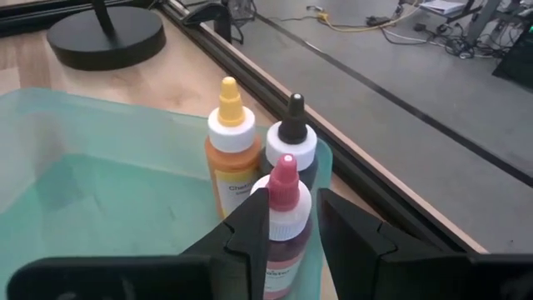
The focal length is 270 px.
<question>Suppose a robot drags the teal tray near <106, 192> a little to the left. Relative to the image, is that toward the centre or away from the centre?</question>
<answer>away from the centre</answer>
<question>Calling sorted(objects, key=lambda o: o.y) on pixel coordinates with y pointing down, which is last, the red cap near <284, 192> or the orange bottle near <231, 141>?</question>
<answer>the red cap</answer>
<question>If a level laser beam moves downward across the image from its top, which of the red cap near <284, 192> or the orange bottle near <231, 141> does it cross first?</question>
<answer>the orange bottle</answer>
